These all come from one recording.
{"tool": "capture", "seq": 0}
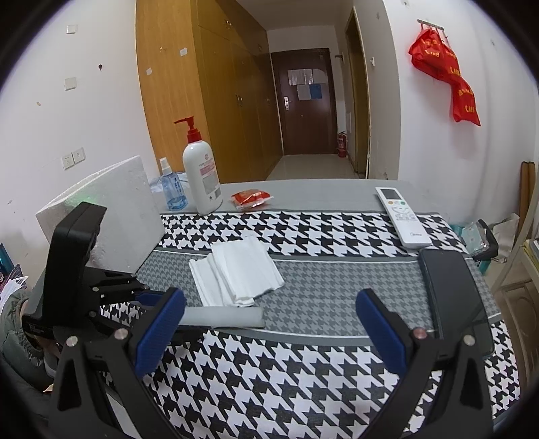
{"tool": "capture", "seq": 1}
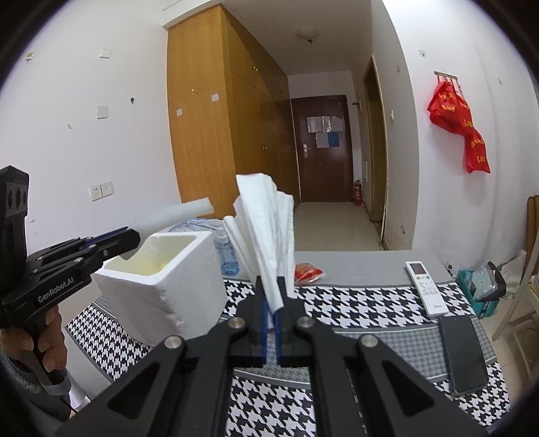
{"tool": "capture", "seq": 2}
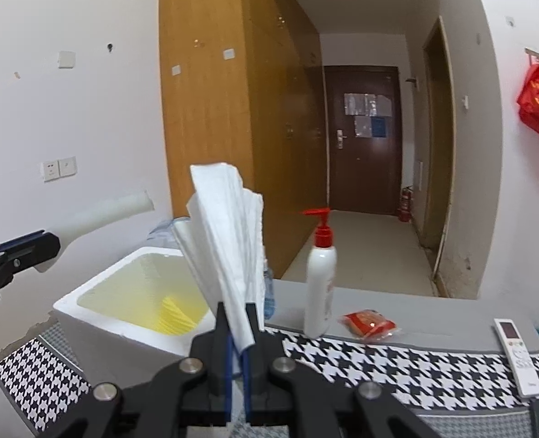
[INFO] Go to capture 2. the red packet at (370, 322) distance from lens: 0.401 m
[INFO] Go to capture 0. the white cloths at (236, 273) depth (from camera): 0.237 m
